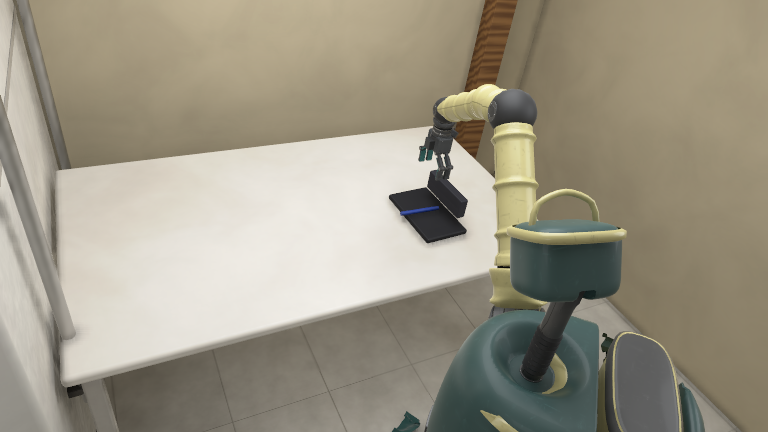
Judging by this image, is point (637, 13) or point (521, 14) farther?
point (521, 14)

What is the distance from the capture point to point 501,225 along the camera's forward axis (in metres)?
1.262

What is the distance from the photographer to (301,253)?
6.132 ft

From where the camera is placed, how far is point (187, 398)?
2201 millimetres

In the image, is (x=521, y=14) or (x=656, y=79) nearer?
(x=656, y=79)

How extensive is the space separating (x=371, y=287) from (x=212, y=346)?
0.519 m

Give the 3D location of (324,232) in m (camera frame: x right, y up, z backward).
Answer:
(-0.214, -0.059, -1.973)

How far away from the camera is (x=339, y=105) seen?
2.859 m

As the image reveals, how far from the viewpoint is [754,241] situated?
2222 mm

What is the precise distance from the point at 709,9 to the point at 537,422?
2083mm

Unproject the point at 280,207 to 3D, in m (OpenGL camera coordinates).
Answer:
(-0.387, 0.032, -2.056)

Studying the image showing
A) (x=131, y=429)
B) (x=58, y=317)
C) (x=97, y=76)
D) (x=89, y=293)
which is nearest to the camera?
(x=58, y=317)

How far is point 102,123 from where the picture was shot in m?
2.389

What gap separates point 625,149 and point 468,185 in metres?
0.930

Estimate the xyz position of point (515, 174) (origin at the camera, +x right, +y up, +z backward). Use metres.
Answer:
(0.301, 0.095, -1.260)

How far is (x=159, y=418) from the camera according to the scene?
6.953ft

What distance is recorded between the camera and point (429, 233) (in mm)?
2010

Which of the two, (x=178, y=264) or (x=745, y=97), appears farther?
(x=745, y=97)

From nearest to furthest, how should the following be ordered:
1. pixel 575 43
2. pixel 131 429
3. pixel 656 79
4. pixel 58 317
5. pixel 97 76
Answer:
pixel 58 317 < pixel 131 429 < pixel 97 76 < pixel 656 79 < pixel 575 43

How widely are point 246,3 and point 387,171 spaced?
0.937 m

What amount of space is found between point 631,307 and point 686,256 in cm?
45.4

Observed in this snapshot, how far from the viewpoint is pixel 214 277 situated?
172.9 cm

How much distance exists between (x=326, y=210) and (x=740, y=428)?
6.728ft
